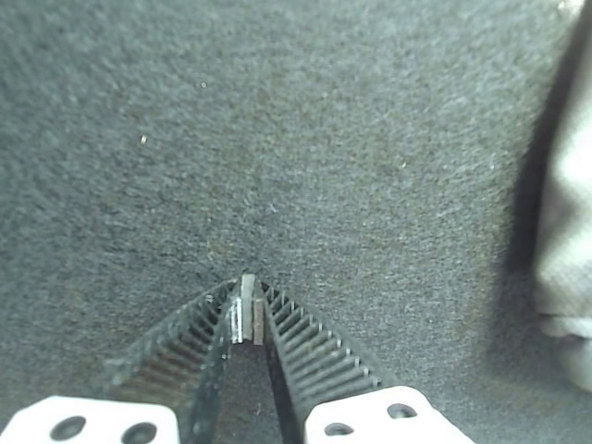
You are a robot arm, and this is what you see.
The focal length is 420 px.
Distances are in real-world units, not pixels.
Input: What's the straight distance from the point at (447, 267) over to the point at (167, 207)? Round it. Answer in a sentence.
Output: distance from the point at (447, 267) to the point at (167, 207) is roughly 9 cm
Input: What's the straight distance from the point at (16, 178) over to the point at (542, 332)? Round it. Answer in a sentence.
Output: distance from the point at (16, 178) to the point at (542, 332) is roughly 17 cm
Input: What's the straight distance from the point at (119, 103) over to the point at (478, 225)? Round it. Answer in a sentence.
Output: distance from the point at (119, 103) to the point at (478, 225) is roughly 11 cm
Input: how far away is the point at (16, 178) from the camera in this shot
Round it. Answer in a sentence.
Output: The z-distance from the camera to the point at (16, 178) is 12 cm.
